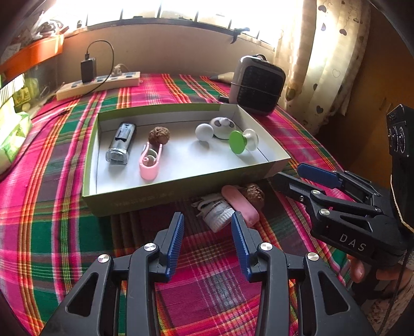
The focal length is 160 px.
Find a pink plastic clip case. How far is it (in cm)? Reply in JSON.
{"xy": [150, 161], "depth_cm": 16.9}
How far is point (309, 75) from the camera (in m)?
0.580
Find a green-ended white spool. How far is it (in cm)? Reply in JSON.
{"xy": [242, 141], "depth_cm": 20.6}
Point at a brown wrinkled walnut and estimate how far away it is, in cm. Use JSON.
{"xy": [159, 133], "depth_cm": 18.4}
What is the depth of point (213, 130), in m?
0.237
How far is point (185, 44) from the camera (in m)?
0.436
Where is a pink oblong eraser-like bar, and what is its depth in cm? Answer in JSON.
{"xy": [240, 204], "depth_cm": 14.5}
